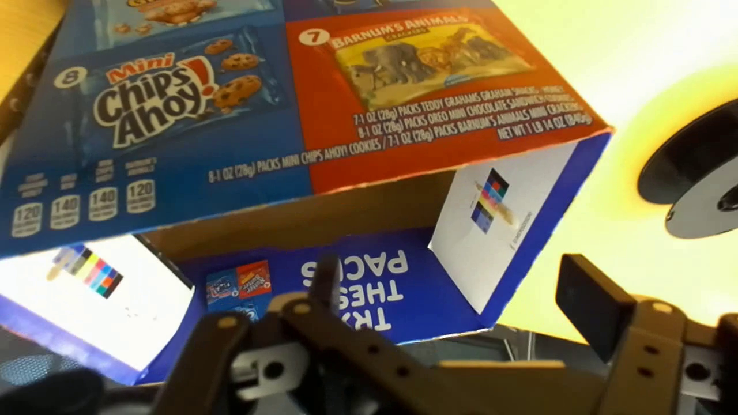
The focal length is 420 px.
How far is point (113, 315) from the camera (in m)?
0.242
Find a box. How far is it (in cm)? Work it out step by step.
Location: (230, 116)
Edges: (17, 133), (521, 33)
Size in the image = √((521 − 17)² + (133 − 33)²) = 514 px
True size ≈ 23.4 cm
Depth = focal length × true size / size in the image = 420 × 23.4 / 514 = 19.1 cm
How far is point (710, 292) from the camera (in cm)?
100.4
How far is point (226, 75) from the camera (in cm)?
19.8
